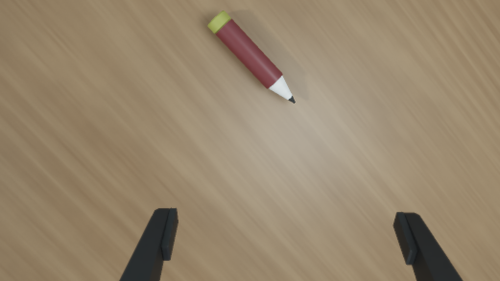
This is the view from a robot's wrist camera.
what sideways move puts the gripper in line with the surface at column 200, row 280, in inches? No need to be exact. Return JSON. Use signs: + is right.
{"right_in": -2}
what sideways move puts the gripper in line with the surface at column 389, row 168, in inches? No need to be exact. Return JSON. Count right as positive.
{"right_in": 4}
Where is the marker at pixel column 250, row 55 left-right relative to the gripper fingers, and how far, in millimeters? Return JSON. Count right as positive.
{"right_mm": -16}
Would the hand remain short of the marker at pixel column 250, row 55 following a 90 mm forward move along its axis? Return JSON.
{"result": true}
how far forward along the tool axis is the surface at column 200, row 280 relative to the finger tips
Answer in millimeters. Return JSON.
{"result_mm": 109}
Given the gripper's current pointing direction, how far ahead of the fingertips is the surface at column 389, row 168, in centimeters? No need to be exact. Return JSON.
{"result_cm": 19}
